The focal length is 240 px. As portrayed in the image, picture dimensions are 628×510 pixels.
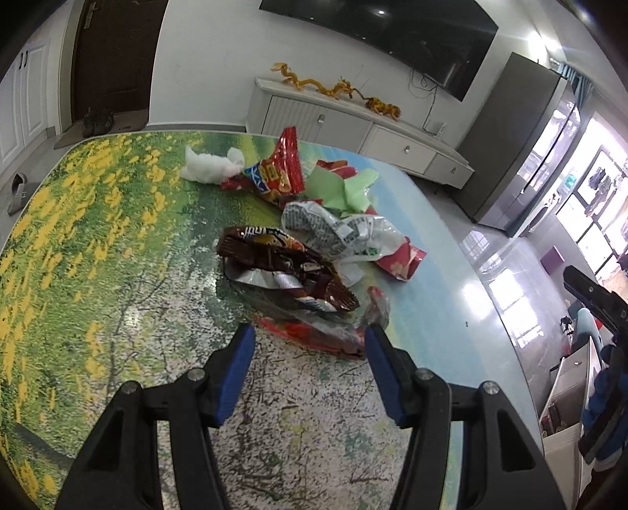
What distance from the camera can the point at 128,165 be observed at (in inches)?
7.94

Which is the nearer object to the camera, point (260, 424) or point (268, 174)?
point (260, 424)

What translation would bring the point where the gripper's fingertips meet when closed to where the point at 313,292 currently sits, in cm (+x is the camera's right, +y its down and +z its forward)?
(0.2, -1.7, 2.3)

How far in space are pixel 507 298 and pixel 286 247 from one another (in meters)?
1.78

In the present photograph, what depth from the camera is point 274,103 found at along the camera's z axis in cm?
92.9

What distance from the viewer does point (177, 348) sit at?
121 millimetres

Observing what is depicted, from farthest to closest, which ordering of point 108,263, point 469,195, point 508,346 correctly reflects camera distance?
point 469,195
point 508,346
point 108,263

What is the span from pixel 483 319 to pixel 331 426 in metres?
0.23

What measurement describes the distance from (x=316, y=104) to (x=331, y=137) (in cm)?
21.9

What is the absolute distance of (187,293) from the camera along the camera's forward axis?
5.73 inches

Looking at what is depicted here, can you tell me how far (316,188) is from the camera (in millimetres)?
225

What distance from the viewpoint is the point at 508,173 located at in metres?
1.37

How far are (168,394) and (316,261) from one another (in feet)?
0.39

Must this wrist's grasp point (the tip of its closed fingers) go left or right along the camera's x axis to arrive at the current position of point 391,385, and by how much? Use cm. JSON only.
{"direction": "right", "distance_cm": 3.0}

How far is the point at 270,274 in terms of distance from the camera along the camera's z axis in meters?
0.14

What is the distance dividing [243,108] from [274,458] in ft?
4.93

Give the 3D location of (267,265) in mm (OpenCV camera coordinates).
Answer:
(-28, 0, 153)

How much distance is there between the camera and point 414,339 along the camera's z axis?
0.18m

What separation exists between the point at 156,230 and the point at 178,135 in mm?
196

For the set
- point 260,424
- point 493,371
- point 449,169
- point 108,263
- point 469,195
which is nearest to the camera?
point 260,424

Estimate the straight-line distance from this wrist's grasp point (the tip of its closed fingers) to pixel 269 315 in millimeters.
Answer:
34

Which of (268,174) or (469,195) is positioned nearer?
(268,174)

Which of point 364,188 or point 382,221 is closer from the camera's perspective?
point 382,221

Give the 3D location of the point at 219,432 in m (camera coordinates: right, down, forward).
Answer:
(-0.049, 0.091, 0.100)

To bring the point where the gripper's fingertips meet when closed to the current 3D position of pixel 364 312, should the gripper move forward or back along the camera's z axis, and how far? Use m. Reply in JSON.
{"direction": "forward", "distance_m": 0.045}

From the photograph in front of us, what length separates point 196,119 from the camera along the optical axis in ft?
3.63

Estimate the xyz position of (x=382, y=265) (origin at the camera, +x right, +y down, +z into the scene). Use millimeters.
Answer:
(62, 0, 203)
